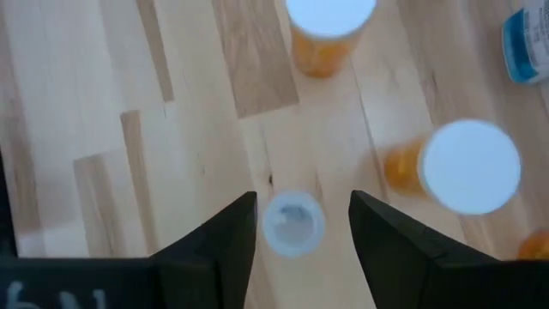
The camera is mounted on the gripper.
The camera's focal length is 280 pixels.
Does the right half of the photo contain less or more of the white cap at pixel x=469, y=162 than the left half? more
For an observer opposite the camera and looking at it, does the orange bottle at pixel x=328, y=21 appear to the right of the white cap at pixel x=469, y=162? yes
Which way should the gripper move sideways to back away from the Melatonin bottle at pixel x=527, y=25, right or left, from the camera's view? left
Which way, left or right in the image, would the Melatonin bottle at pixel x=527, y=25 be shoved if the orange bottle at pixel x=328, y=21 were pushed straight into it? right
